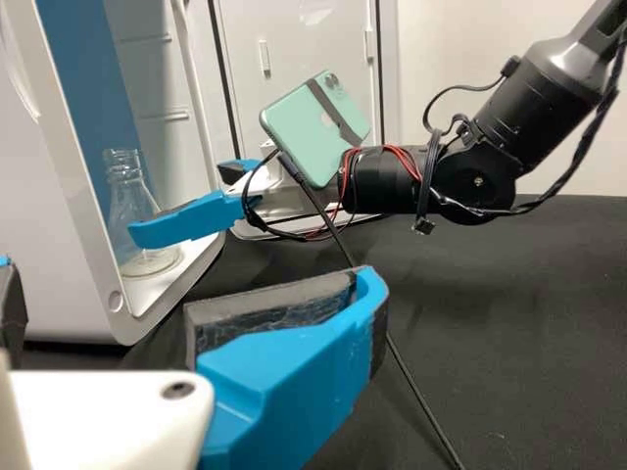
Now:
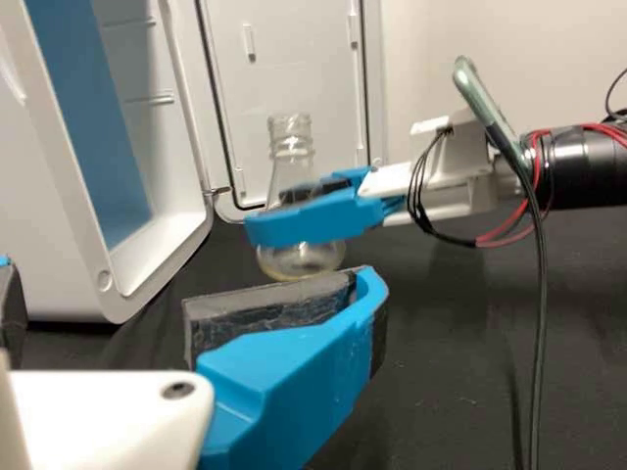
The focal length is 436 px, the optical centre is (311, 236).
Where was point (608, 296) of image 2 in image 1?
out of view
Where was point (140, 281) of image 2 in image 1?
[151, 302]
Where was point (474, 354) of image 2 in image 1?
[504, 386]
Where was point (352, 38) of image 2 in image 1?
[368, 53]
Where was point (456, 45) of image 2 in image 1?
[474, 60]
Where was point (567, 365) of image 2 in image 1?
[605, 399]
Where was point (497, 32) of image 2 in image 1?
[516, 47]
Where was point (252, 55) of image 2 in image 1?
[267, 71]
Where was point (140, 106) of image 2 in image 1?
[155, 122]
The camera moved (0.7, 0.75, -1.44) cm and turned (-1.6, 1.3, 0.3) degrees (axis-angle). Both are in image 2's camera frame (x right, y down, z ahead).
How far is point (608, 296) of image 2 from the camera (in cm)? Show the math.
In image 1: out of view, so can't triangulate
Depth by eye ~ 39.9 cm
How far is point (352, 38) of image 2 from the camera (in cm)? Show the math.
In image 1: (368, 53)
Lens distortion: small
Corrected for the turn = (368, 53) rotated by (1.6, -1.3, -0.3) degrees = (358, 39)
Disparity in x = 358 - 352 = 6 px, too small to triangulate
Depth by eye ~ 59.1 cm
